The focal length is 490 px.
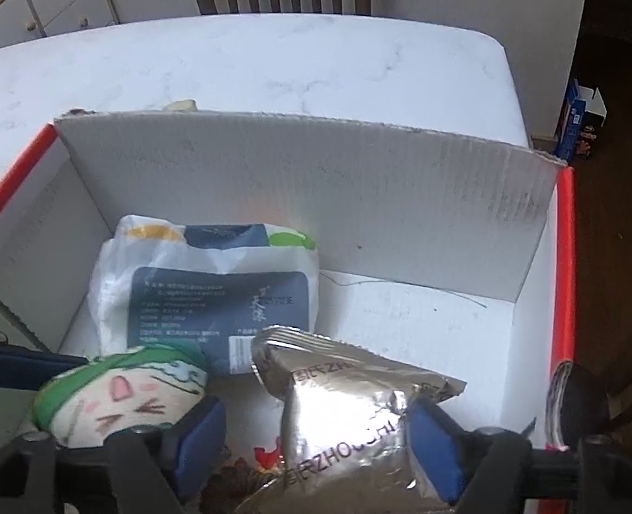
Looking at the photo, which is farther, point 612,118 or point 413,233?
point 612,118

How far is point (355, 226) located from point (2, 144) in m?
0.43

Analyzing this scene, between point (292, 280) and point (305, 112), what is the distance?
0.663 ft

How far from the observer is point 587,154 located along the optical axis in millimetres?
1382

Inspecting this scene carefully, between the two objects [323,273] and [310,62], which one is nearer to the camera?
[323,273]

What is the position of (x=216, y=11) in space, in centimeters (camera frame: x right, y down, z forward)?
(-25.6, -63.4, 114.2)

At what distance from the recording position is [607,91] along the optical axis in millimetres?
1620

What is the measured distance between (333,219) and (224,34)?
363 millimetres

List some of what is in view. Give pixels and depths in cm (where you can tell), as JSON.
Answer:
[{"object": "gold snack bag", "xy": [351, 424]}, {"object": "white wipes pack", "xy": [206, 299], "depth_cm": 22.6}, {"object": "marble tabletop", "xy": [265, 53], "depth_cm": 47.6}]

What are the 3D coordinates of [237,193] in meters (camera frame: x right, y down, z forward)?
(-0.043, -0.035, 0.267)

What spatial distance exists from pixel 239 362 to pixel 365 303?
0.09m

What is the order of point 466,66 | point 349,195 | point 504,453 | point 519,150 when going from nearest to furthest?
point 504,453 → point 519,150 → point 349,195 → point 466,66

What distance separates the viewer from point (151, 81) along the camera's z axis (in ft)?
1.56

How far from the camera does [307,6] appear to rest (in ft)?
3.69

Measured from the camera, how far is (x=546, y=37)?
43.01 inches

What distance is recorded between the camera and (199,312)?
0.23 metres

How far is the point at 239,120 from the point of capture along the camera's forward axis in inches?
8.99

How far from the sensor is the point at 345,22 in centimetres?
50.0
